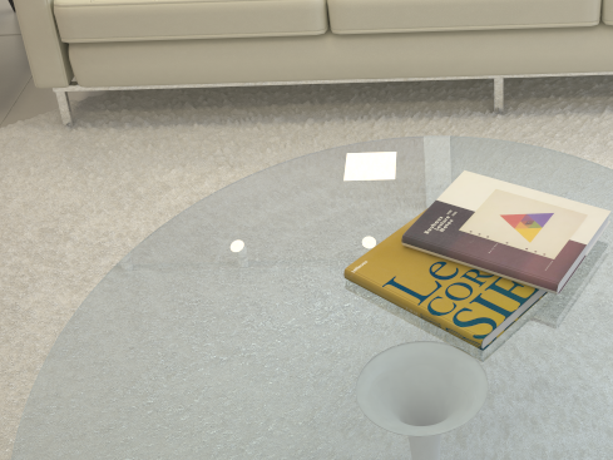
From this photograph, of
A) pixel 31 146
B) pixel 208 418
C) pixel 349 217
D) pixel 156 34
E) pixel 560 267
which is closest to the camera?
pixel 208 418

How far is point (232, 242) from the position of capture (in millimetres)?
2243

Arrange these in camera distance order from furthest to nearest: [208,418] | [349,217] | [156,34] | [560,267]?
[156,34]
[349,217]
[560,267]
[208,418]

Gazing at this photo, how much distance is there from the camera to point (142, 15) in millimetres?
3177

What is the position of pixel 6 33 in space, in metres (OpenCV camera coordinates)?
(-1.08, -0.72, 4.11)

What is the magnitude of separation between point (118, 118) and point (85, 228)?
586 millimetres

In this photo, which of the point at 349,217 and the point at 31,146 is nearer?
the point at 349,217

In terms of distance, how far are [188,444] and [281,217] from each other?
613 mm

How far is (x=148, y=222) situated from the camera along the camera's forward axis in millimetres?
3022

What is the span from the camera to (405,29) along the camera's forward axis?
3.12 m

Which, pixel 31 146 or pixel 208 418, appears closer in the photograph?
pixel 208 418

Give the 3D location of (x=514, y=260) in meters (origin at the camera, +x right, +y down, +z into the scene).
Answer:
(0.38, 0.06, 2.02)

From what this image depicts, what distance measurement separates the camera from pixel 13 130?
350 centimetres

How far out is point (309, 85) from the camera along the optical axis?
3560 millimetres

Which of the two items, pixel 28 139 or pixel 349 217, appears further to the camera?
pixel 28 139

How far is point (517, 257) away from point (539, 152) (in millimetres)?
452

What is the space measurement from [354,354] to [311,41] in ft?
4.81

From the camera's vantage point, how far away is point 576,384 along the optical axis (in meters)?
1.83

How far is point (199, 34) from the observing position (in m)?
3.19

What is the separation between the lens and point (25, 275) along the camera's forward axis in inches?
114

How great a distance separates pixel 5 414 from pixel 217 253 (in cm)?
64

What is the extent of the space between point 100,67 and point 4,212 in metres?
0.51

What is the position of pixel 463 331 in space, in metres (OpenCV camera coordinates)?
(0.27, 0.18, 1.93)
